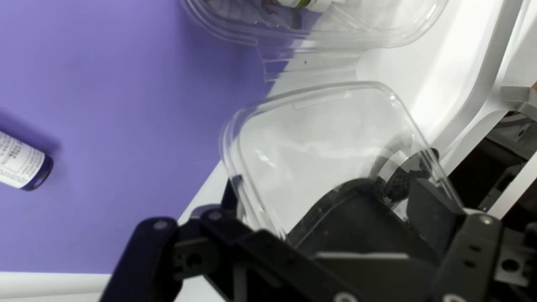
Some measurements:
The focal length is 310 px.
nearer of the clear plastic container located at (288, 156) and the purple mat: purple mat
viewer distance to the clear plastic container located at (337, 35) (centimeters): 25.7
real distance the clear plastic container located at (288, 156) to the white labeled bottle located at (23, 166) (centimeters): 21.0
